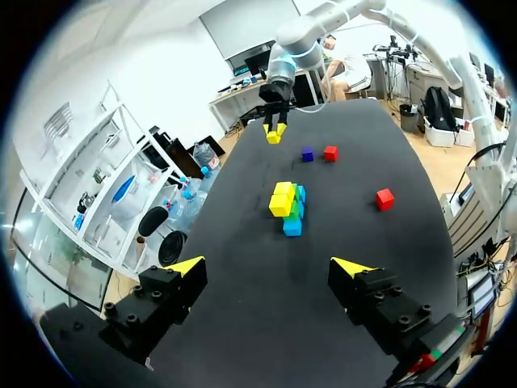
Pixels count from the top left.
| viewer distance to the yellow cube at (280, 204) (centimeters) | 30.4 |
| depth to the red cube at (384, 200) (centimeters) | 27.9 |
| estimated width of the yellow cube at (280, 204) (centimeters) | 4.0 |
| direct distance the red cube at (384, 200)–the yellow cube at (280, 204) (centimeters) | 21.1 |
